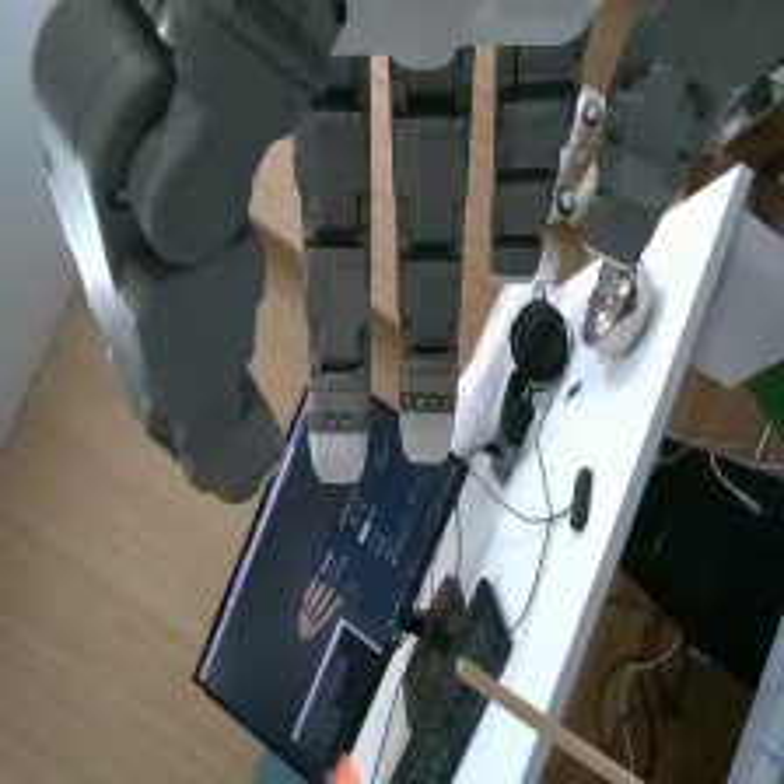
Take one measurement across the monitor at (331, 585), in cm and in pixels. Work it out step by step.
True size ≈ 33.0 cm
Edge pixels: (242, 550), (408, 616)
Apparent size = √((408 - 242)² + (616 - 550)²) = 179 px
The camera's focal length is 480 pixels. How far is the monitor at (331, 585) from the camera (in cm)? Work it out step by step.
Depth = focal length · true size / apparent size = 480 · 33.0 / 179 = 88.5 cm
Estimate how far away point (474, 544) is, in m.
0.933
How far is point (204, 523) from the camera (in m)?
2.520
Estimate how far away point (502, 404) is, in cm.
97.4
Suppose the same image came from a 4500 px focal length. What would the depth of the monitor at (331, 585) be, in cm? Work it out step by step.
Depth = focal length · true size / apparent size = 4500 · 33.0 / 179 = 829.6 cm
